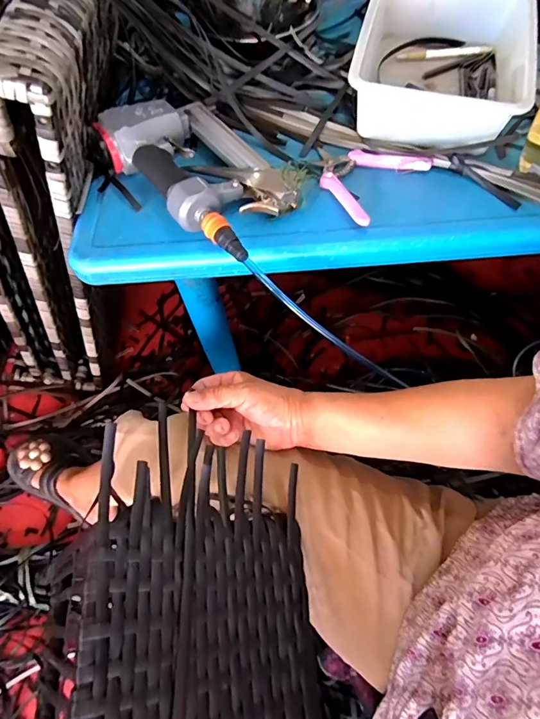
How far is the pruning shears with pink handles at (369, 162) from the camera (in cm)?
51.5
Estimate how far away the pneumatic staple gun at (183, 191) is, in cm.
50.6
